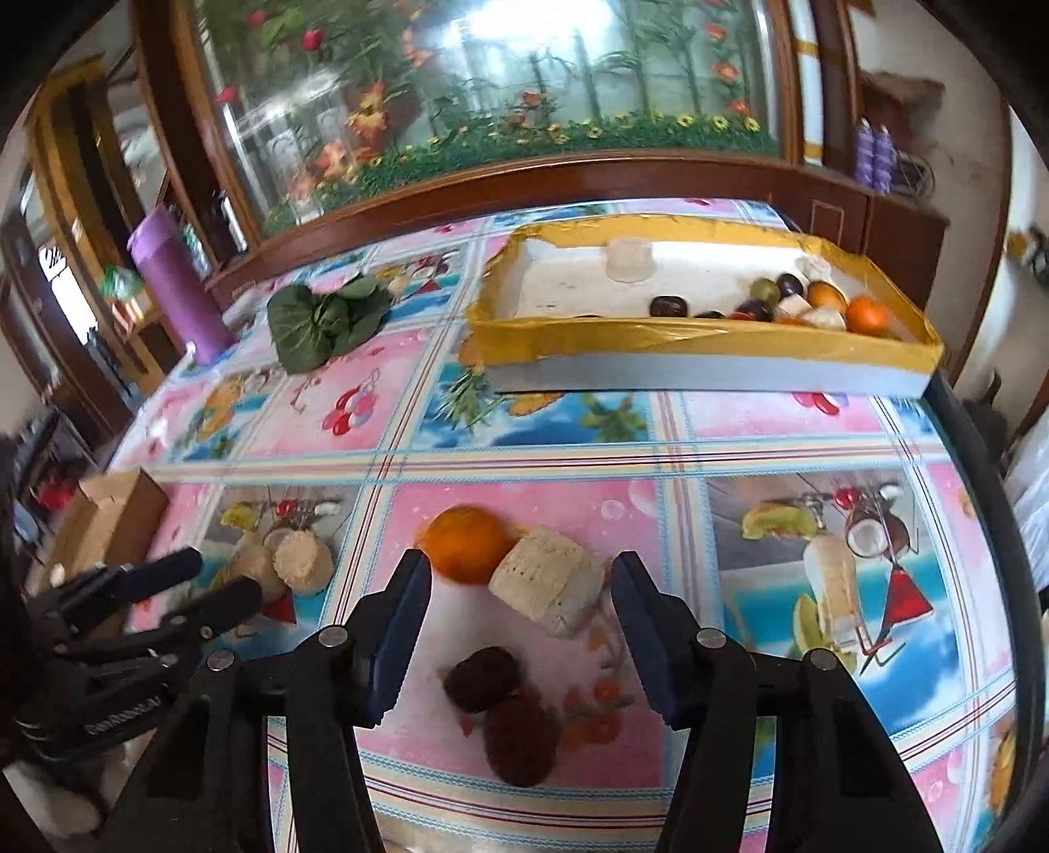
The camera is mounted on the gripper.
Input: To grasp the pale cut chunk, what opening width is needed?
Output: 35 mm.
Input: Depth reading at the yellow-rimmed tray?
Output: 174 mm.
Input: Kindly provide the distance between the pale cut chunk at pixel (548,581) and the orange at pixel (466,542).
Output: 36 mm.
